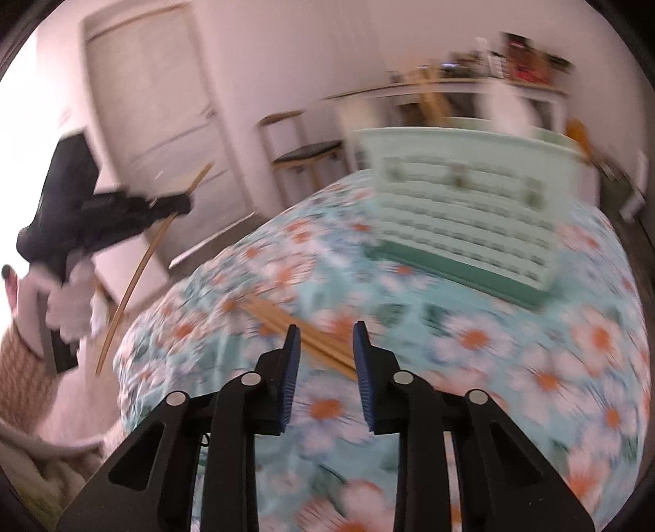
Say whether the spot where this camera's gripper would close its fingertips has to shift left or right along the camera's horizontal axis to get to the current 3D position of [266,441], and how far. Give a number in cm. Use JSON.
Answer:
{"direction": "left", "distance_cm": 3.9}

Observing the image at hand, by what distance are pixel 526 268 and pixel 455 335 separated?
8.3cm

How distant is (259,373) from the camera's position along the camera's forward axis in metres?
0.079

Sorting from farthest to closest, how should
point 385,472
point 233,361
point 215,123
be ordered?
1. point 215,123
2. point 233,361
3. point 385,472

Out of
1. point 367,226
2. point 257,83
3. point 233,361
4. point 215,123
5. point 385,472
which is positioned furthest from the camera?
point 215,123

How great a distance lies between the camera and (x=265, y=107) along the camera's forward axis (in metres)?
1.428

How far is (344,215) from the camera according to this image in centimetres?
33.3

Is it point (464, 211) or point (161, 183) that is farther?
point (161, 183)

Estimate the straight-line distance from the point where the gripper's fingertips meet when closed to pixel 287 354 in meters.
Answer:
0.040

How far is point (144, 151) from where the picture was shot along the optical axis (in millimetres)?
1219

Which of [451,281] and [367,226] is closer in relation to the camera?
[451,281]

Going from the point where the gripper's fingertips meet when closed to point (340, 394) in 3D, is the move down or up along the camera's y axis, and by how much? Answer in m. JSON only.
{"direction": "down", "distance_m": 0.047}

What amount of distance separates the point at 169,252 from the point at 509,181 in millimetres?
1921

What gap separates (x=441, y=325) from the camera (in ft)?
0.585

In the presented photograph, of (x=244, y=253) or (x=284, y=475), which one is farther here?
(x=244, y=253)

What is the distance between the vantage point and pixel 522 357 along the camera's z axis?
0.131 m

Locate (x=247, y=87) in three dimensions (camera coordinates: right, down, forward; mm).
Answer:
(-512, -1213, 1293)

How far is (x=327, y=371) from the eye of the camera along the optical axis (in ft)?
0.561

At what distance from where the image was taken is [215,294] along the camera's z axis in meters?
0.275

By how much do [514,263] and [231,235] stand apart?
1.777 metres

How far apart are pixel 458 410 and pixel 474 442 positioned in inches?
0.59

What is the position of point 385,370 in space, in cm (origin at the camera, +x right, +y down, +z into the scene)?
(2.2, 3.5, 8.3)

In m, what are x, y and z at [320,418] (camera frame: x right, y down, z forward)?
(-0.002, 0.096, 0.143)

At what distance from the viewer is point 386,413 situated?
6.5 cm

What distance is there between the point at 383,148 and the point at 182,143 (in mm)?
1745

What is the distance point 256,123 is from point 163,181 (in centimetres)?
74.9

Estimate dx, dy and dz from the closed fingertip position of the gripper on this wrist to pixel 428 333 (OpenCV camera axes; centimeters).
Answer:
(7.8, 1.2, 4.7)
